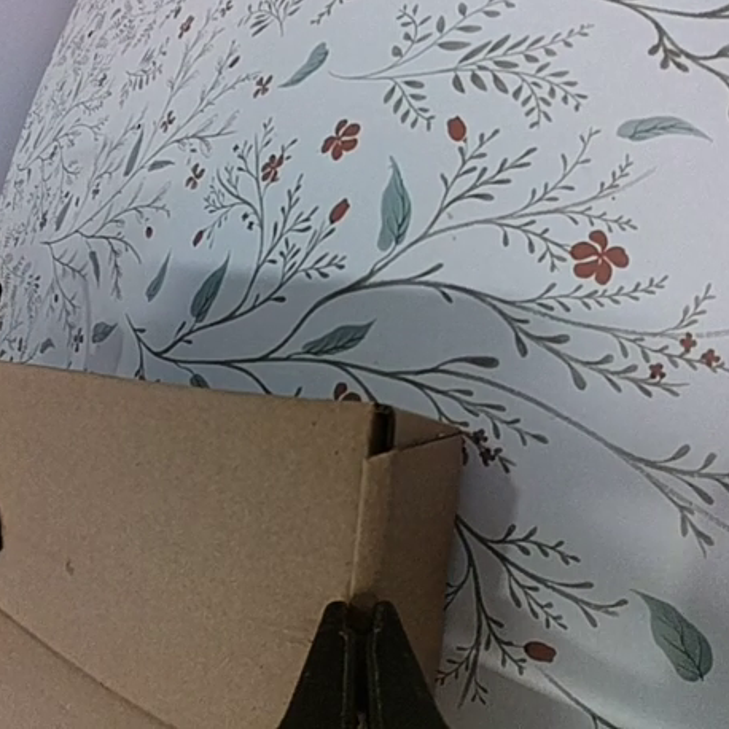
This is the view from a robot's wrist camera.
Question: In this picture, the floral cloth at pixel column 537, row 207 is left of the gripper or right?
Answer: right

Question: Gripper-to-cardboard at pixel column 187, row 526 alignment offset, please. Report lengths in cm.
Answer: left: 3.9cm; up: 0.2cm

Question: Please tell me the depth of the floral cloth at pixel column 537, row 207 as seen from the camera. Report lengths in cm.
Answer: 13.7cm

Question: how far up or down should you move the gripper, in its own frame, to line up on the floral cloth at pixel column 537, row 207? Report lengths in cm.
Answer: up: 6.3cm

